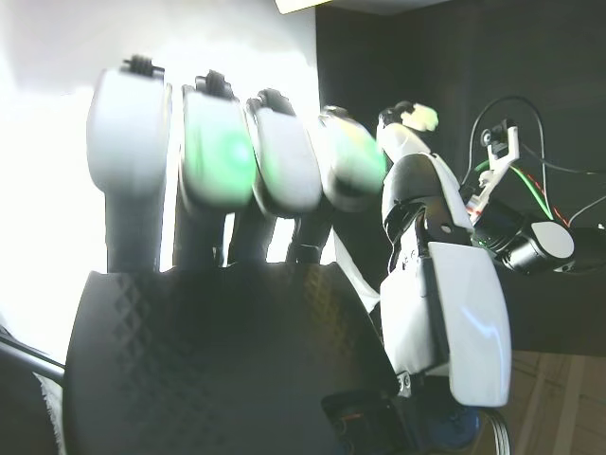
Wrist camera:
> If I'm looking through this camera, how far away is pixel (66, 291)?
36.0 cm
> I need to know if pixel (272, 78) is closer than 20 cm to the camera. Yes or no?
no
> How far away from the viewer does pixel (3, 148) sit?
29.9 cm
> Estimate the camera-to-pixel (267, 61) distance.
48.5 cm
